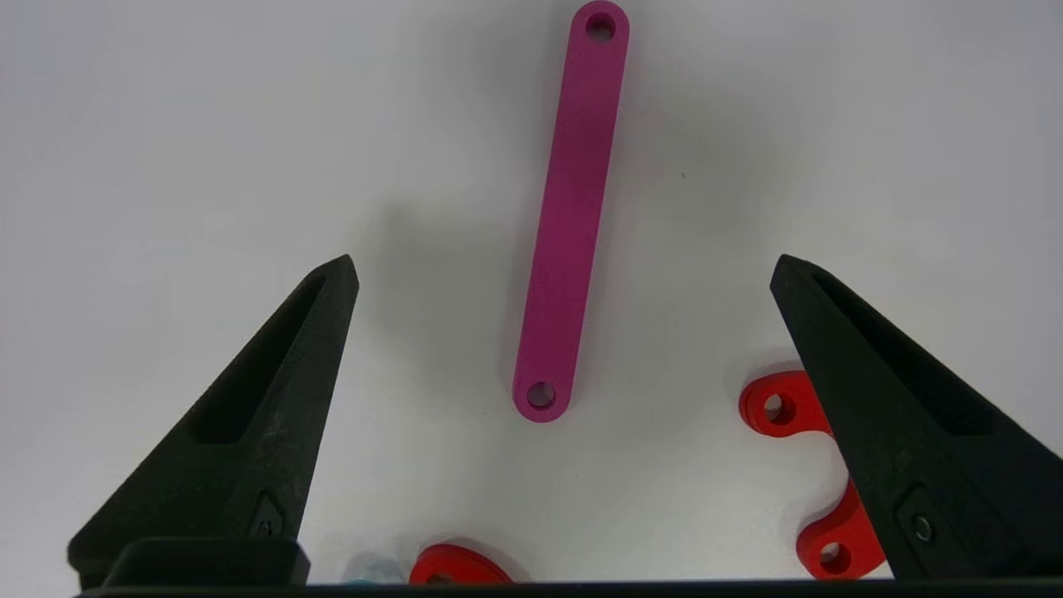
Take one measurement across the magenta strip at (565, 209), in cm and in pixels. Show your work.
Actual span ~ 1.8 cm
Edge pixels: (542, 206), (601, 216)
Span in pixels = sqrt((601 - 542)**2 + (216 - 206)**2) = 60 px
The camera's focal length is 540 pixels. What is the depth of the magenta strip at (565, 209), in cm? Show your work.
Distance = focal length * actual span / span in pixels = 540 * 1.8 / 60 = 16.2 cm
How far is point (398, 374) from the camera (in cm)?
17.4
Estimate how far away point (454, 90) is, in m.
0.173
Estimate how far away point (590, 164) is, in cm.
16.3
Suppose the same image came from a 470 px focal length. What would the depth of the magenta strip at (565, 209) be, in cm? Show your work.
Distance = focal length * actual span / span in pixels = 470 * 1.8 / 60 = 14.1 cm
